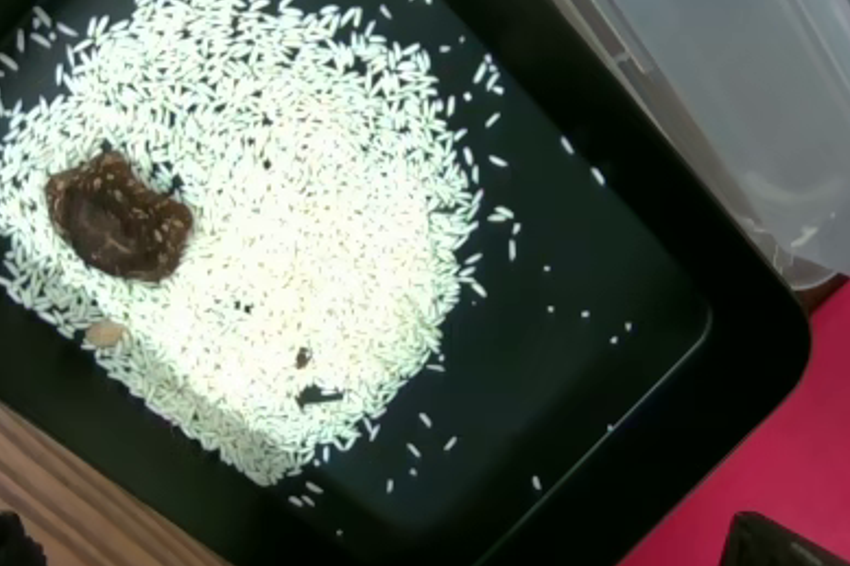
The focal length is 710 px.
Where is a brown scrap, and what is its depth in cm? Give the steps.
Pixel: (125, 223)
Endpoints: (85, 259), (145, 183)
Apparent size = √((145 - 85)² + (259 - 183)²) = 97 px
Real size ≈ 3.0 cm
Distance from the camera = focal length · real size / apparent size = 710 · 3.0 / 97 = 22.0 cm
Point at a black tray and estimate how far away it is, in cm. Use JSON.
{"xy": [459, 560], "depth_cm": 28.3}
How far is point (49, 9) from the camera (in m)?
0.210
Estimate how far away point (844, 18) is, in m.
0.138
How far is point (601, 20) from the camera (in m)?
0.232
